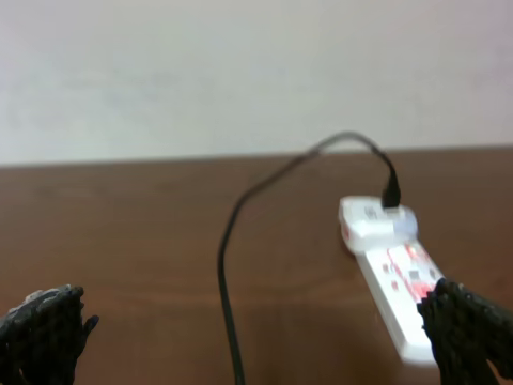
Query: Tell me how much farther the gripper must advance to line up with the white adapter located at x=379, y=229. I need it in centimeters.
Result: 22 centimeters
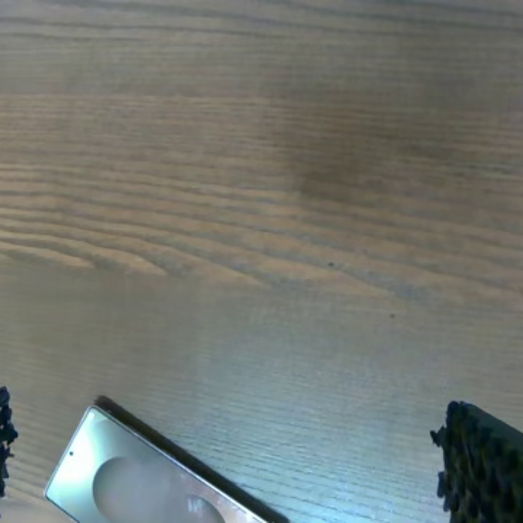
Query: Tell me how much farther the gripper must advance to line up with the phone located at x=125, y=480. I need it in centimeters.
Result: 16 centimeters
